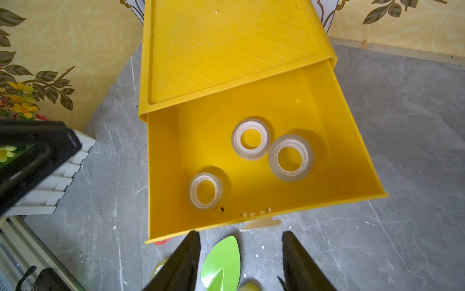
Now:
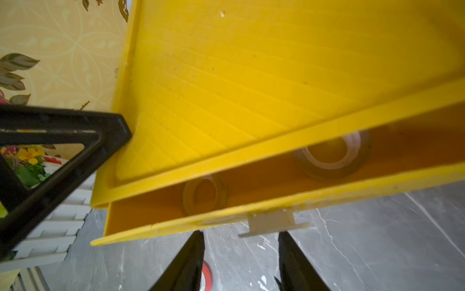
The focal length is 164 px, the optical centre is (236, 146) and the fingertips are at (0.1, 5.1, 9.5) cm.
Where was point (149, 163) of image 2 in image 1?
[173, 93]
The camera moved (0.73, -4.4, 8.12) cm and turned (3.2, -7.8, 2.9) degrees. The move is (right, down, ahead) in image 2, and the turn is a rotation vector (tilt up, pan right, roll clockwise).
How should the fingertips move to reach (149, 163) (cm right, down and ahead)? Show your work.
Match in image 1: (173, 93)
Lens distortion: small, but non-square pixels can throw off triangulation
Depth by eye ≈ 8.7 cm
Right of the camera = (x − centre x) × depth ÷ focal length = (149 − 236) × 8.7 ÷ 164 = -4.6 cm
Down from the camera = (y − centre y) × depth ÷ focal length = (163 − 146) × 8.7 ÷ 164 = 0.9 cm
Offset = (right, down, depth) − fingertips = (-4.6, 0.9, 8.7) − (0.1, 5.1, 9.5) = (-4.7, -4.2, -0.8) cm
Between the fingers? no
